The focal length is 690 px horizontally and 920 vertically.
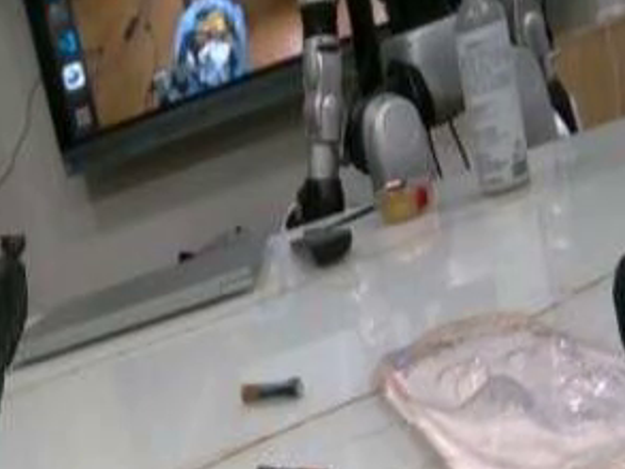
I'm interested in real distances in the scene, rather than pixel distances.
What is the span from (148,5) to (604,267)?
2104mm

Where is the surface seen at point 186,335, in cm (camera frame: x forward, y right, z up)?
(64.5, -12.0, -7.2)

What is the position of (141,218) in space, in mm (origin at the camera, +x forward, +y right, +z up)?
(2544, -642, 45)

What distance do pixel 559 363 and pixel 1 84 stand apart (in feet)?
8.233

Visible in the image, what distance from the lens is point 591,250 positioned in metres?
0.520

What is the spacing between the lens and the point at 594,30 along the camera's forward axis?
2.162m

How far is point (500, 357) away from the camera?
1.325ft

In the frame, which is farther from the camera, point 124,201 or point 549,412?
point 124,201

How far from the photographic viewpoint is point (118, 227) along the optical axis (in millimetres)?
2550

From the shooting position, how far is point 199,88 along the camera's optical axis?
2405mm

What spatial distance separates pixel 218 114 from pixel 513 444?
6.962ft

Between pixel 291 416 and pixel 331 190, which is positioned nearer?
pixel 291 416

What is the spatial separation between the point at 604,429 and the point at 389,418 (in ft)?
0.373

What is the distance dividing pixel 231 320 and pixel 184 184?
1.941 meters

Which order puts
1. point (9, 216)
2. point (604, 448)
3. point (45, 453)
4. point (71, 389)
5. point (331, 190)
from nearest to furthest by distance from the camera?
point (604, 448) < point (45, 453) < point (71, 389) < point (331, 190) < point (9, 216)

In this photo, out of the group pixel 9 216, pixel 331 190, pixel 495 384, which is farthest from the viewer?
pixel 9 216

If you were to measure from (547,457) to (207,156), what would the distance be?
2.281m

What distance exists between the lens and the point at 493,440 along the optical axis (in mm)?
331

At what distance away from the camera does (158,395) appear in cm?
52.2

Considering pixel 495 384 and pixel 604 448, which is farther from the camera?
pixel 495 384

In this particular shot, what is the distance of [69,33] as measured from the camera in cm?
235.6

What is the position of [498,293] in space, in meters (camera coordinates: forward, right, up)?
(0.501, 0.130, -0.031)

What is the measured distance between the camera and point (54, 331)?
751 millimetres
